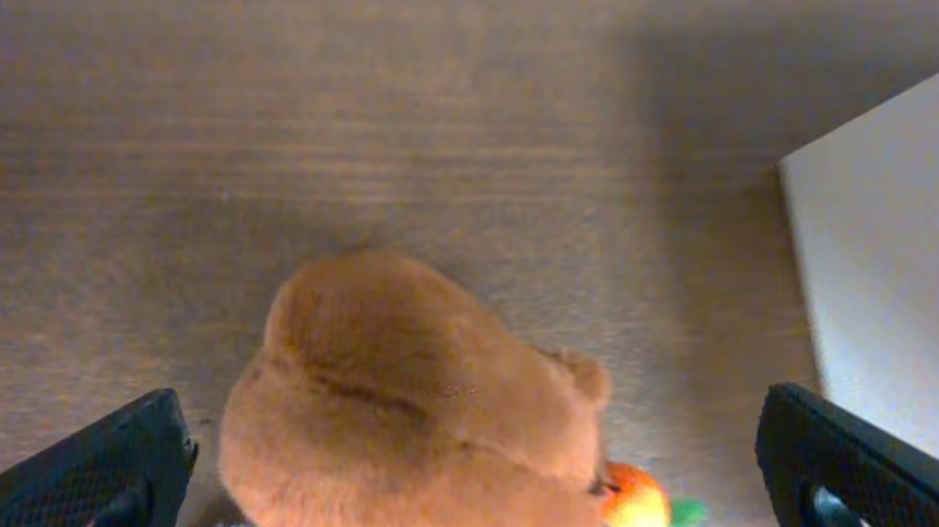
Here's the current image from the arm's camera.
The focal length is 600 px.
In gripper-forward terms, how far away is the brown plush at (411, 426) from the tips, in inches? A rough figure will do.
1 inch
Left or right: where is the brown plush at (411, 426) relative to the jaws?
left
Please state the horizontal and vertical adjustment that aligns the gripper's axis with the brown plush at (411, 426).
left by 1.4 cm and down by 2.7 cm
